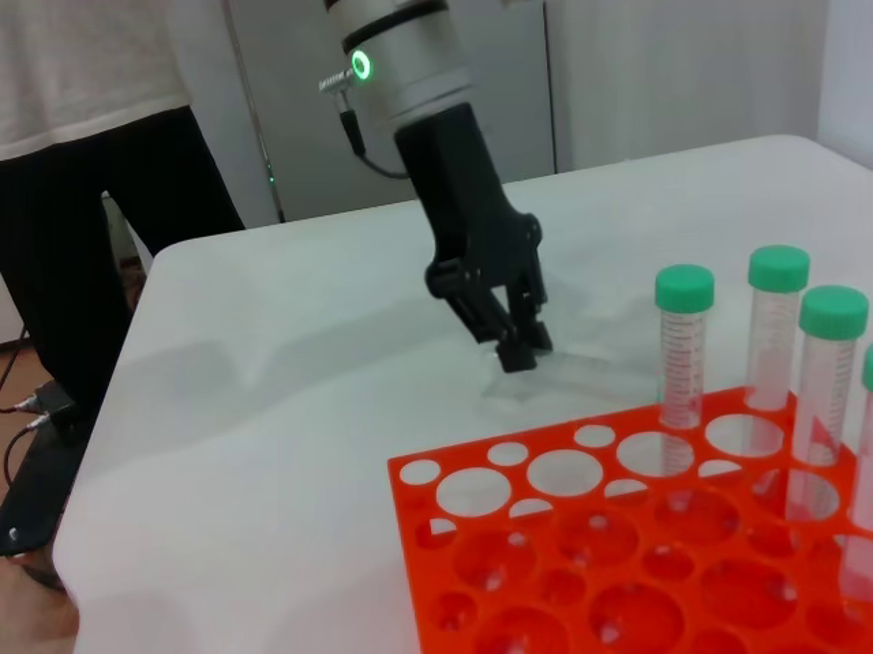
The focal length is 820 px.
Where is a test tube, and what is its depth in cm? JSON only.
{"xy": [684, 286], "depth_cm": 29.0}
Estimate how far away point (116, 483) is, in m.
0.456
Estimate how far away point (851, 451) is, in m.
0.297
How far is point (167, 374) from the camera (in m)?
0.549
